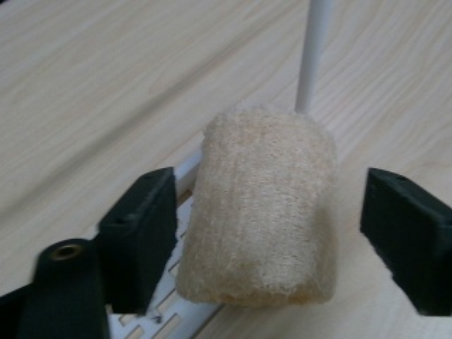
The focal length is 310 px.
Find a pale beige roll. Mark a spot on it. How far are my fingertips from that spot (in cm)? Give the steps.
Where the fingertips would meet: at (269, 190), depth ≈ 11.4 cm
Pale beige roll: at (260, 249), depth ≈ 10.1 cm
Ahead = object depth - fingertip depth = 10.1 - 11.4 = -1.3 cm
Right of the fingertips ≈ -0.4 cm
Down from the fingertips ≈ 1.9 cm
Total distance = sqrt(ahead^2 + right^2 + down^2) = sqrt((-1.3)^2 + (-0.4)^2 + 1.9^2) = 2.3 cm
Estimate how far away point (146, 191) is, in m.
0.083
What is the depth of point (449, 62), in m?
0.215
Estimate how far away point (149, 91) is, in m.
0.216
